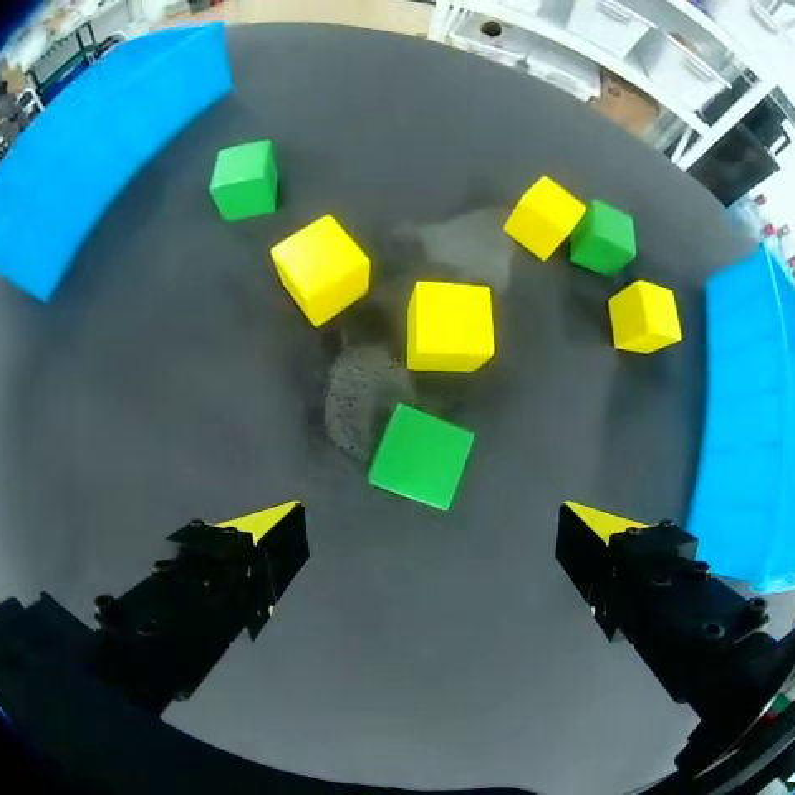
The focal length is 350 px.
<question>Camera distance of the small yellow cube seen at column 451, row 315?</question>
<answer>12.7 centimetres</answer>
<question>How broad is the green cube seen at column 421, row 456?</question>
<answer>3.0 centimetres</answer>
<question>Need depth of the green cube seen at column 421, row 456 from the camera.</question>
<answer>11.8 centimetres</answer>
